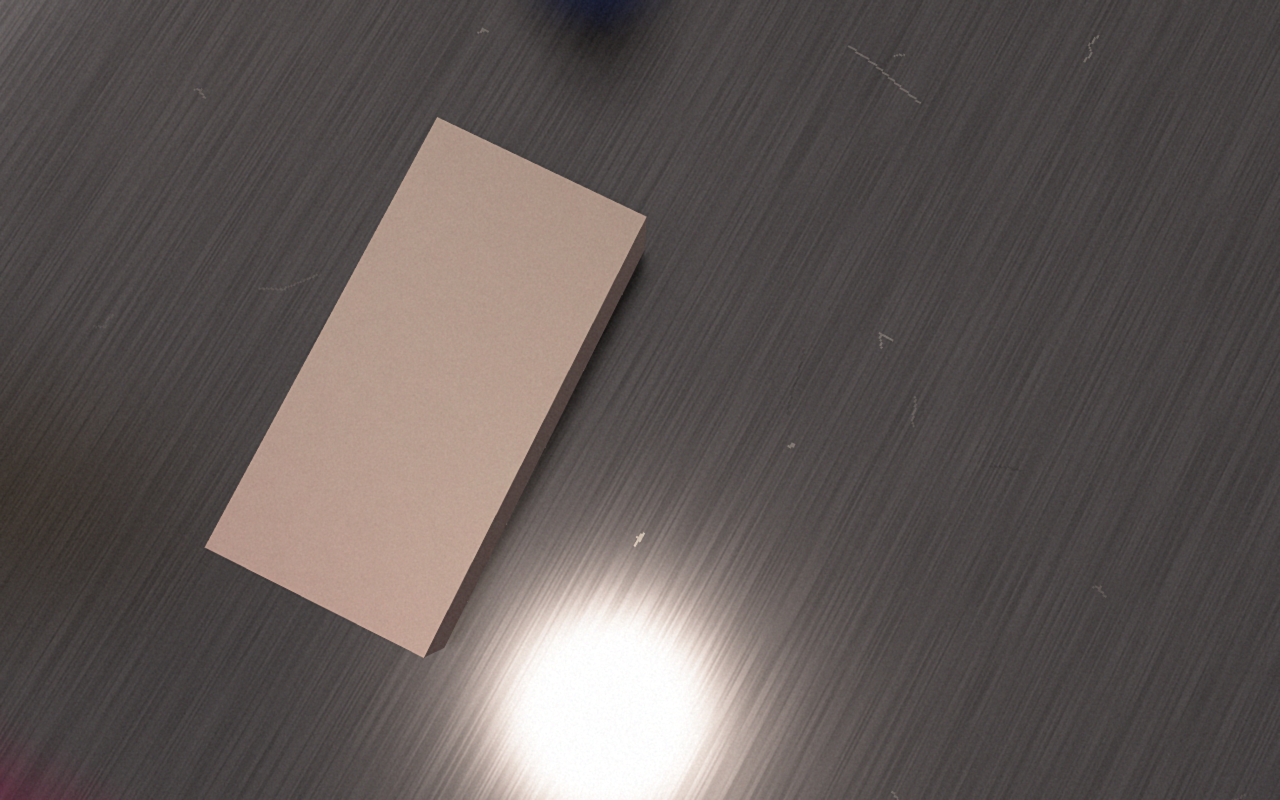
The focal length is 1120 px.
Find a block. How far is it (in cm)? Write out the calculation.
Position in the image: (432, 389)
Edges: (320, 605), (541, 167)
Size in pixels = √((541 - 320)² + (605 - 167)²) = 491 px
Real size ≈ 10.2 cm
Distance from the camera = focal length · real size / size in pixels = 1120 · 10.2 / 491 = 23.3 cm
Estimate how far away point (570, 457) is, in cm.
25.8
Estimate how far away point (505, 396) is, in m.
0.234
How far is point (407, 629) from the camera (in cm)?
22.7
